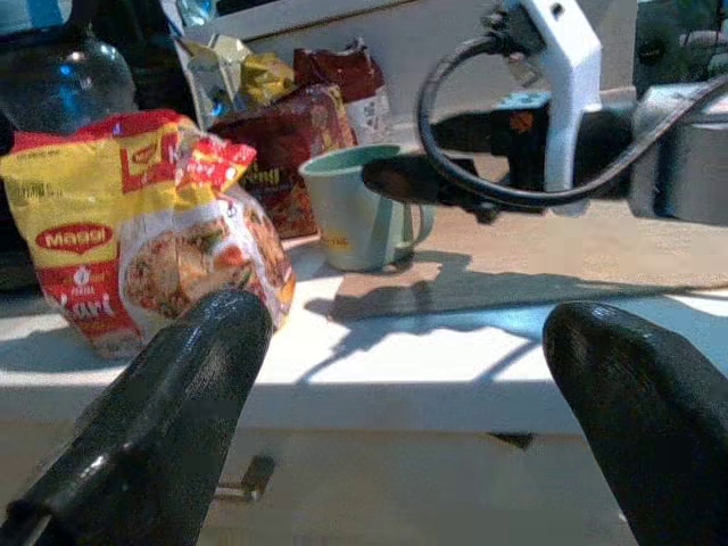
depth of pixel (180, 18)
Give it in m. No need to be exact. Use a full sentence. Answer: From where the picture was taken, pixel (180, 18) is about 0.64 meters away.
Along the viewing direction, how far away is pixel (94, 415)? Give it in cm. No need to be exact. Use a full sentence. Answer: From the viewpoint of this photo, pixel (94, 415) is 6 centimeters away.
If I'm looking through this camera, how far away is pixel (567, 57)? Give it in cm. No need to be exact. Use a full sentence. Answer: Pixel (567, 57) sits 19 centimeters from the camera.
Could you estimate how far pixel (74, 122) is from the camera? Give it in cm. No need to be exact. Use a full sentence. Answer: Measured from the camera, pixel (74, 122) is 33 centimeters away.
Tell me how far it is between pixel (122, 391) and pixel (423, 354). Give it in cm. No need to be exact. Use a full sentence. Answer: From pixel (122, 391) to pixel (423, 354) it is 20 centimeters.
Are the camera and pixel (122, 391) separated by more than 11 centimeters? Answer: no
